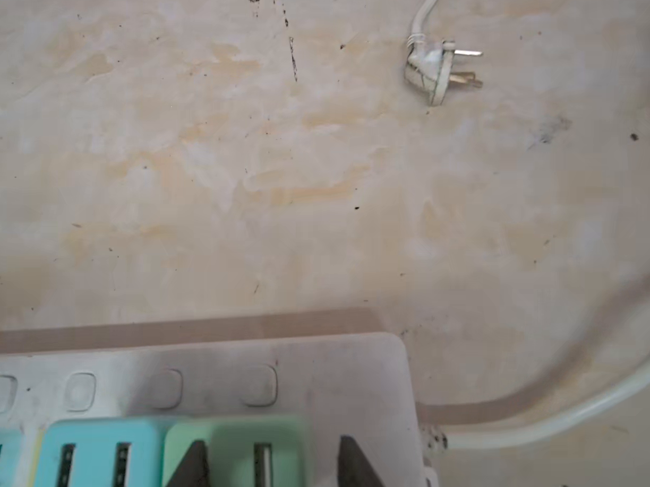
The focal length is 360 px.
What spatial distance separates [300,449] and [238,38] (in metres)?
0.27

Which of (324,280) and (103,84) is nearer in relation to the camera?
(324,280)

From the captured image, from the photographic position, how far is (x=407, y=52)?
25.8cm

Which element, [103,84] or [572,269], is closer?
[572,269]

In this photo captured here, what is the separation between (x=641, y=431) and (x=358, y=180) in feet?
0.53

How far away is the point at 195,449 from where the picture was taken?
0.08 m

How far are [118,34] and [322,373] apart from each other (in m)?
0.31

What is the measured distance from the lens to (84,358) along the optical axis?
0.489ft

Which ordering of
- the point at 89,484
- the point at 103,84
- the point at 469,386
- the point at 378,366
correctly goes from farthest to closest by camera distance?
the point at 103,84
the point at 469,386
the point at 378,366
the point at 89,484

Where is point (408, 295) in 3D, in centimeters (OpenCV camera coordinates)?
(4.1, 2.5, 19.0)

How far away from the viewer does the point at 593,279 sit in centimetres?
19.2

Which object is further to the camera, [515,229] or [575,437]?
[515,229]

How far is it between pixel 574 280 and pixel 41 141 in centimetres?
35.0

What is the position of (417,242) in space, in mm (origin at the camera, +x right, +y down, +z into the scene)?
(47, 0, 202)

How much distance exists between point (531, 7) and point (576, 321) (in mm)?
197

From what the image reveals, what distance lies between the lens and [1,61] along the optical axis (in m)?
0.28

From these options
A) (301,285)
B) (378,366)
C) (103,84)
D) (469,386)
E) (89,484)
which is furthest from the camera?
(103,84)

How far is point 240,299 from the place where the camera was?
191 mm

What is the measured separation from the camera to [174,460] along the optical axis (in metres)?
0.09

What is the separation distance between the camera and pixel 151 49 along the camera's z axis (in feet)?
0.91

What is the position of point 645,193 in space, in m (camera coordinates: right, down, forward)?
(0.157, -0.022, 0.209)

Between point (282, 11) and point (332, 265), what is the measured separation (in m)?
0.20

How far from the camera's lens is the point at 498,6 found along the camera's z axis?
0.27 m
